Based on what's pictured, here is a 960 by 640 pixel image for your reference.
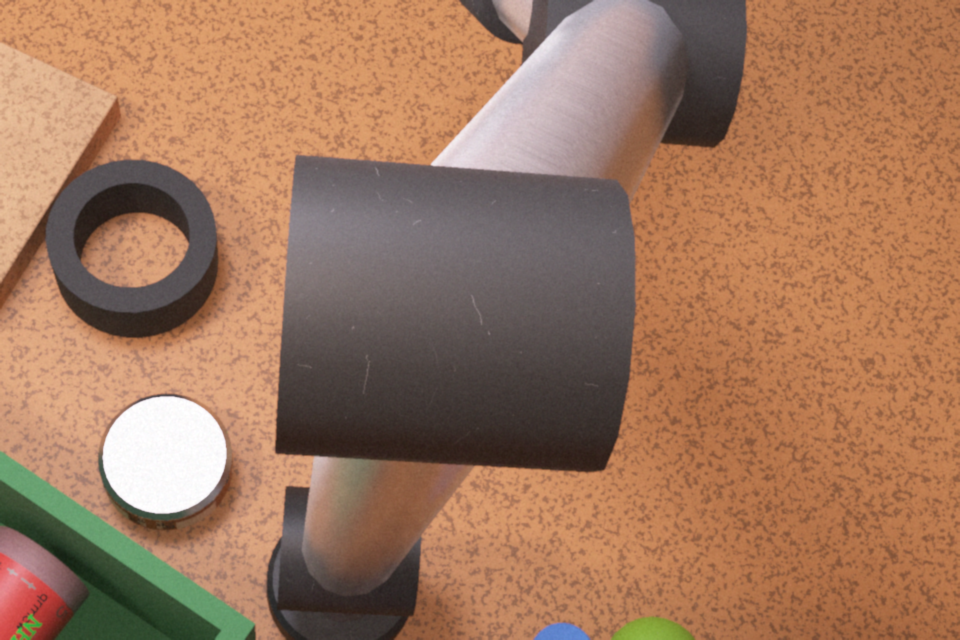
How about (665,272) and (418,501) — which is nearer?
(418,501)

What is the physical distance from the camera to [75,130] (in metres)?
1.110

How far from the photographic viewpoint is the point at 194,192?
1086 mm

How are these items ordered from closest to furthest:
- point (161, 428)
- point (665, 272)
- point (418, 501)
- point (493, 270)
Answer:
point (493, 270) → point (418, 501) → point (161, 428) → point (665, 272)

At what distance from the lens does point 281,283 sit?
1.122 meters

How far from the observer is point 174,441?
1.036 m

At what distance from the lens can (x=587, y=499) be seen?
1093mm

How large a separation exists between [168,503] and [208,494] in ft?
0.084

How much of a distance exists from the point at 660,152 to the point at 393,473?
0.763m

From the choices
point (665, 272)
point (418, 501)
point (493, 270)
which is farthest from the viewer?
point (665, 272)

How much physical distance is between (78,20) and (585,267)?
2.931 ft

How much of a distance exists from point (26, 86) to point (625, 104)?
0.708 meters

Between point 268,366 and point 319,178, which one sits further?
point 268,366

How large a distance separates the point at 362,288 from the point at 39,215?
30.60 inches

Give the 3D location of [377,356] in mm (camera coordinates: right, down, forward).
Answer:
(-23, 8, 360)

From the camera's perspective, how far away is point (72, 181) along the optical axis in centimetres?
107.8

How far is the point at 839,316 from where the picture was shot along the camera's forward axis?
1.167 meters

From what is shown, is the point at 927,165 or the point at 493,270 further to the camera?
the point at 927,165

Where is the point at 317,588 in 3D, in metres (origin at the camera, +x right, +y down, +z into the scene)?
(-0.092, 0.153, 0.915)

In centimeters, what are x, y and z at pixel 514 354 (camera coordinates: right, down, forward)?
(0.8, 0.8, 36.3)

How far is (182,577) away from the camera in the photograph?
871mm

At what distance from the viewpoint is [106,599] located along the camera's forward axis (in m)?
1.026

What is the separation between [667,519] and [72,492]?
397 mm
